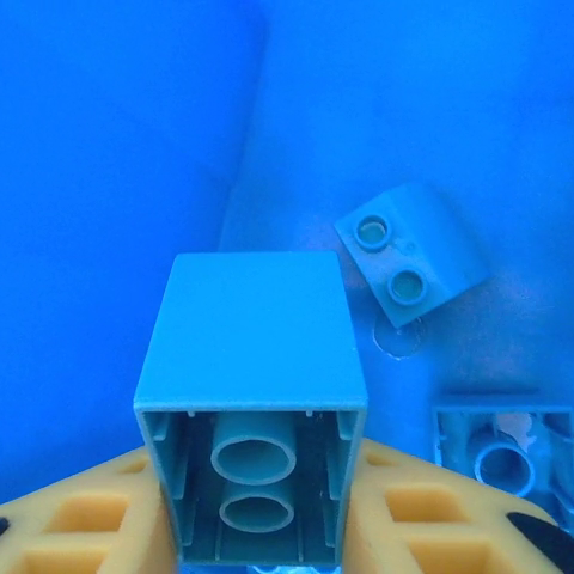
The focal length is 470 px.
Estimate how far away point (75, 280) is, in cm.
9.6
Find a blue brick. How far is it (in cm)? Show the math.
Position in the image: (252, 400)
Edges: (135, 408), (365, 408)
Size in pixels = 365 − 135 = 230 px
Physical size ≈ 3.0 cm
Distance = focal length × physical size / size in pixels = 470 × 3.0 / 230 = 6.1 cm
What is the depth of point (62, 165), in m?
0.086
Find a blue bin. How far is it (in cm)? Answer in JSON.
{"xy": [59, 146], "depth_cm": 8.5}
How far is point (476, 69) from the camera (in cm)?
14.1
